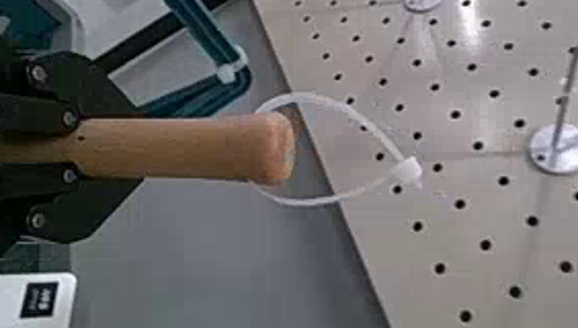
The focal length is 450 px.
In camera coordinates, the light-brown handle at [169, 148] has a depth of 11.1 cm.
Of the spot at pixel [517, 115] and the spot at pixel [402, 56], the one farther from the camera is the spot at pixel [402, 56].
Comparing the spot at pixel [456, 228] and the spot at pixel [9, 312], the more distant object is the spot at pixel [456, 228].
